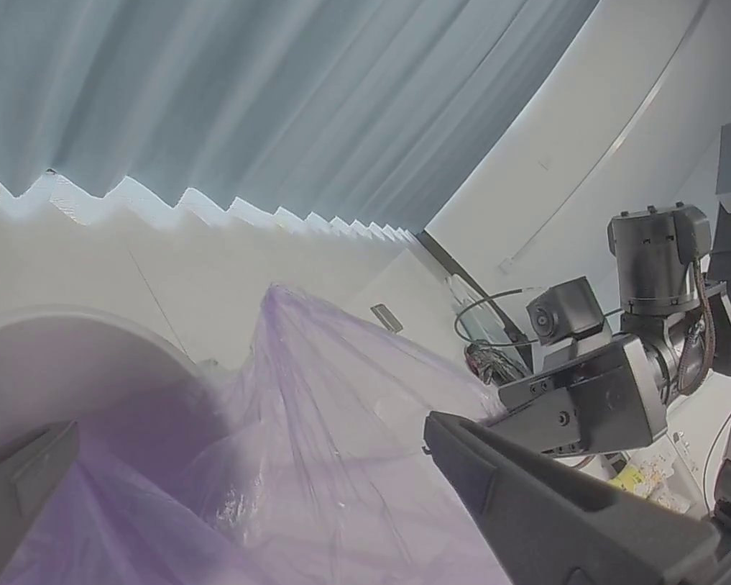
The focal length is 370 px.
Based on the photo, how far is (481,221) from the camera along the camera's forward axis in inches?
99.81

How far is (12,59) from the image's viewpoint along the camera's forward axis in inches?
12.24

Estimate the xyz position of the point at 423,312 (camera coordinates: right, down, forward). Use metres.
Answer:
(0.242, 0.084, 1.621)

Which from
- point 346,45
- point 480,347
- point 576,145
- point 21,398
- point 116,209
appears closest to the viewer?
point 21,398

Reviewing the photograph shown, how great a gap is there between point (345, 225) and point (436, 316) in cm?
58.5

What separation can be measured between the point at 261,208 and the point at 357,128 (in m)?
0.408

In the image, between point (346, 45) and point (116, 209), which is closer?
point (116, 209)

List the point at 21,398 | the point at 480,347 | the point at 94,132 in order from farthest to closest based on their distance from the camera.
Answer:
the point at 480,347 > the point at 94,132 > the point at 21,398

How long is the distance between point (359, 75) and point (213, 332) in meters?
0.789

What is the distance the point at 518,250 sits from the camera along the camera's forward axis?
97.44 inches

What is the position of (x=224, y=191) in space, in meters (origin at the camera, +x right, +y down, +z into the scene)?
(-0.372, -0.274, 0.928)

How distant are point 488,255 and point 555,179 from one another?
0.654 metres

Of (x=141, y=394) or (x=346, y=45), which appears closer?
(x=141, y=394)

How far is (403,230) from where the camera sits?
2.352 m

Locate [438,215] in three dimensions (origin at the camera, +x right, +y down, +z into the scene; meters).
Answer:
(0.514, -0.519, 2.624)

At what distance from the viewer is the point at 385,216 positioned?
6.371 feet

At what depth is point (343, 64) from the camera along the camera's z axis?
0.872m

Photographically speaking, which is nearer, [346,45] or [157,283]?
[157,283]

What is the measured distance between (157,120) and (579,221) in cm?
245.9

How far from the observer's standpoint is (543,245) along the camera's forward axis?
7.927 feet

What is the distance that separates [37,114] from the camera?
14.52 inches

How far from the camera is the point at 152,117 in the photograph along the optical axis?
0.641m

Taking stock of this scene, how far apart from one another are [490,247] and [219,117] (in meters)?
2.176
